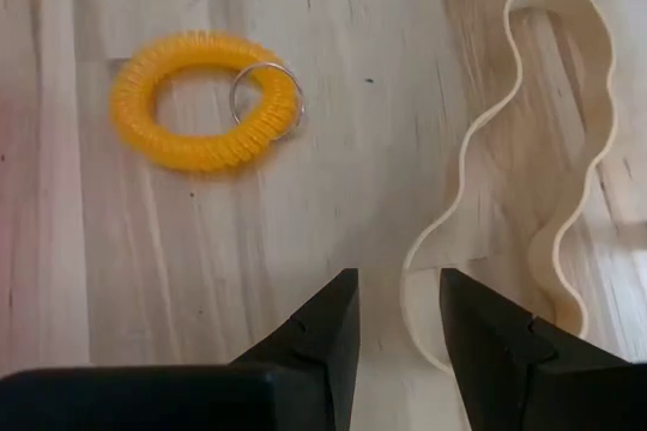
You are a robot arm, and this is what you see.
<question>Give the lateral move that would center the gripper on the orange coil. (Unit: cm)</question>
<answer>6.9 cm left</answer>
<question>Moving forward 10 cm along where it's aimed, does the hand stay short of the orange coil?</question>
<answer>nope</answer>
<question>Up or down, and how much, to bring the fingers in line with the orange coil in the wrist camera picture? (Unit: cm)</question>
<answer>6.3 cm up</answer>
